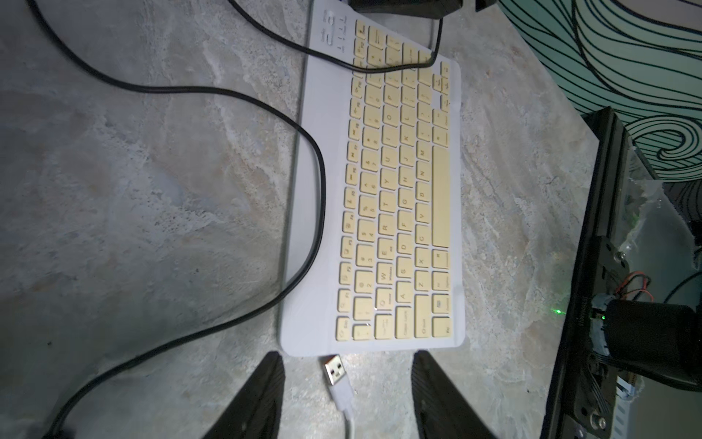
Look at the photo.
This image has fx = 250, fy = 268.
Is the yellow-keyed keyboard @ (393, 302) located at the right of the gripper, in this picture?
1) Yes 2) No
1
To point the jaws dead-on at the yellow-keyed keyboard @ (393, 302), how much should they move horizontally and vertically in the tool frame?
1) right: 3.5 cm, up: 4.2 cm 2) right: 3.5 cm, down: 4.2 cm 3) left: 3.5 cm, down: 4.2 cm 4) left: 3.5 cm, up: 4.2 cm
2
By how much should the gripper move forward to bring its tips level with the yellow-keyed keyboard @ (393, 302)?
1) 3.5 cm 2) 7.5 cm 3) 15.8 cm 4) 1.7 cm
2
